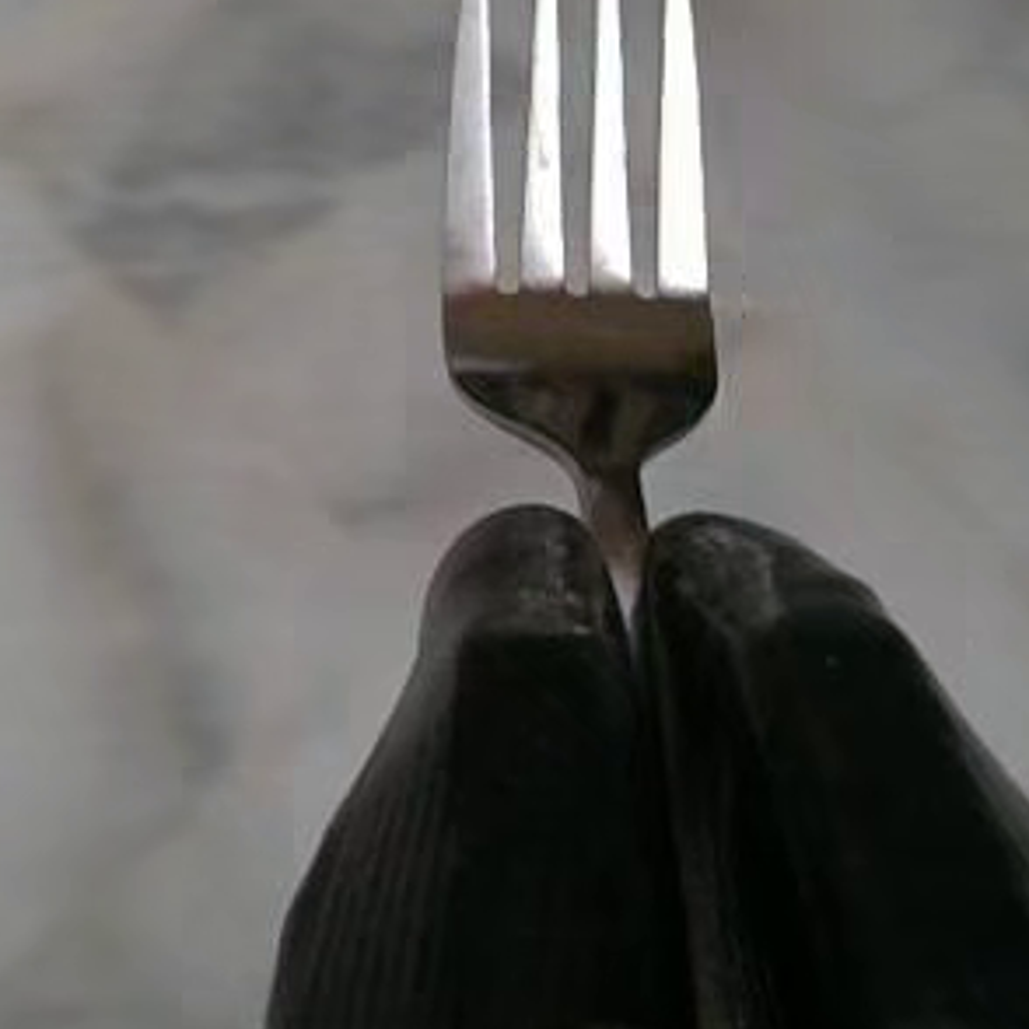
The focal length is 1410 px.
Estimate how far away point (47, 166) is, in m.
0.802
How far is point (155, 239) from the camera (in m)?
0.787
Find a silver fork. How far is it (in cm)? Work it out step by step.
Location: (596, 365)
Edge pixels: (444, 283), (706, 266)
Size in pixels = √((706 - 444)² + (283 - 266)²) = 263 px
True size ≈ 2.2 cm
Depth = focal length × true size / size in pixels = 1410 × 2.2 / 263 = 11.8 cm
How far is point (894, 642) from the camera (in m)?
0.073
